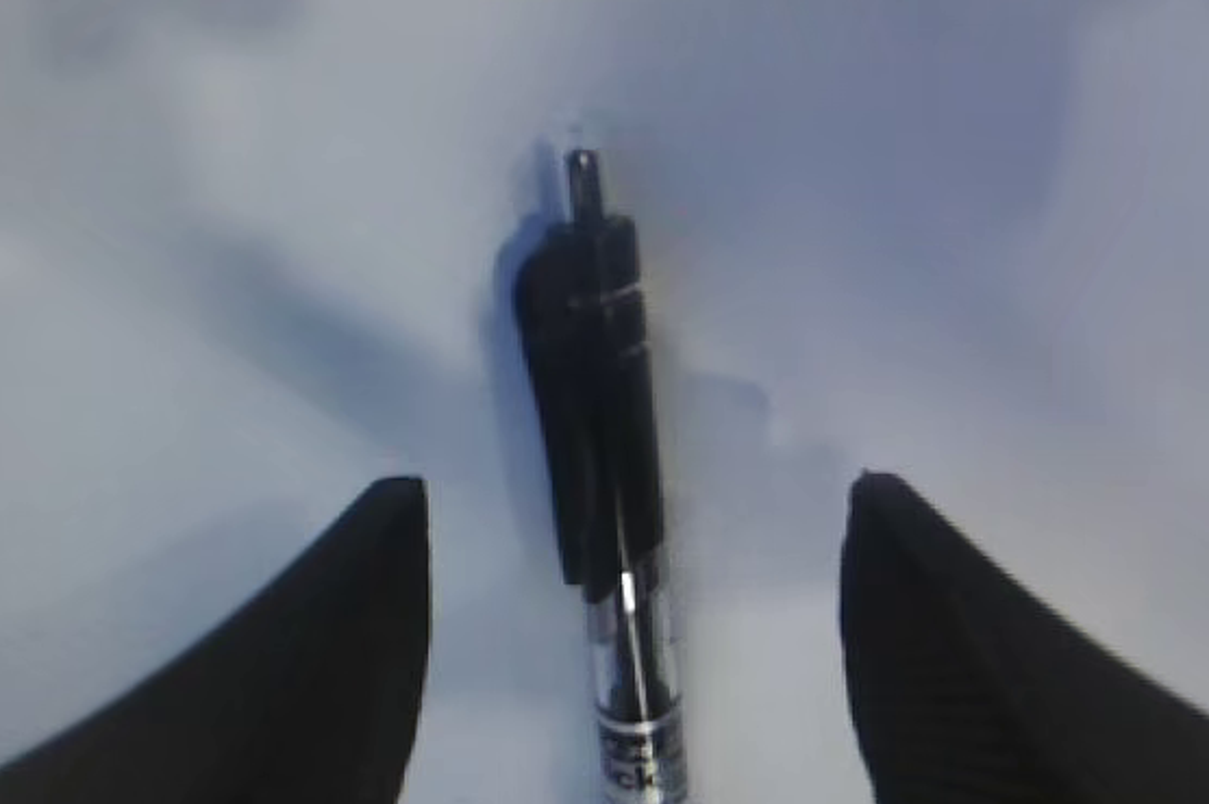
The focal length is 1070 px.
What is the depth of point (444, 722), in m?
0.150
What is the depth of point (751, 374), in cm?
14.1
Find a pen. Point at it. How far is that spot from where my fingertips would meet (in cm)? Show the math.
Where the fingertips would meet: at (639, 551), depth: about 12.0 cm
Pen: at (581, 316), depth: about 12.9 cm
Ahead = object depth - fingertip depth = 12.9 - 12.0 = 0.9 cm
Right of the fingertips: about -0.7 cm
Down from the fingertips: about -2.6 cm
Distance = sqrt(ahead^2 + right^2 + down^2) = sqrt(0.9^2 + (-0.7)^2 + (-2.6)^2) = 2.8 cm
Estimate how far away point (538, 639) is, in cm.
14.8
